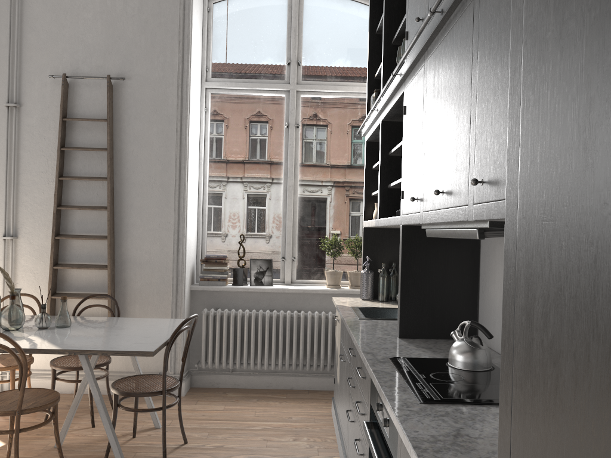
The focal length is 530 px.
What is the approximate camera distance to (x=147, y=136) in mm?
4663

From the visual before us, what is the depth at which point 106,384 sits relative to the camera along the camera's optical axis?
424 cm

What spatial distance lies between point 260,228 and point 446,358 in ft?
10.4

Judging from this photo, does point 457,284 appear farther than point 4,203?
No

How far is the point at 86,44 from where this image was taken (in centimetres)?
465

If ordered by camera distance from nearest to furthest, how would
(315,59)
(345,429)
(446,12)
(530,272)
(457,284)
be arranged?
(530,272)
(446,12)
(457,284)
(345,429)
(315,59)

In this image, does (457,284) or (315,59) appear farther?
(315,59)

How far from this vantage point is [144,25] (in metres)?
4.66

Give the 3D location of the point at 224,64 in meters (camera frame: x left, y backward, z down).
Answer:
(0.79, -5.18, -1.66)

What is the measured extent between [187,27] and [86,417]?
3.35 metres

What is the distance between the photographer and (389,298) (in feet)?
13.8

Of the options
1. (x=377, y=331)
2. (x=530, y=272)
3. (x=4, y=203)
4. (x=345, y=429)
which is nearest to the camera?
(x=530, y=272)

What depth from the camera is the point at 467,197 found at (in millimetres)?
1667

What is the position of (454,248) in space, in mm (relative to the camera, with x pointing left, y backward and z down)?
(-762, -2710, 79)

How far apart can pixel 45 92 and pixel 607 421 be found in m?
5.06

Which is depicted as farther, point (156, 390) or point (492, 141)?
point (156, 390)

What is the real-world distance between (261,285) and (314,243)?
672 millimetres

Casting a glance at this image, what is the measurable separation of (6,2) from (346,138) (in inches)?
129

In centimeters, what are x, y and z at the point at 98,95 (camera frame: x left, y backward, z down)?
(182, -465, -122)

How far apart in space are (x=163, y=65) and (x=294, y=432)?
3.26m

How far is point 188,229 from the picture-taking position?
15.6ft

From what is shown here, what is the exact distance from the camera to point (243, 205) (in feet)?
17.0

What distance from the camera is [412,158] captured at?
2495 mm
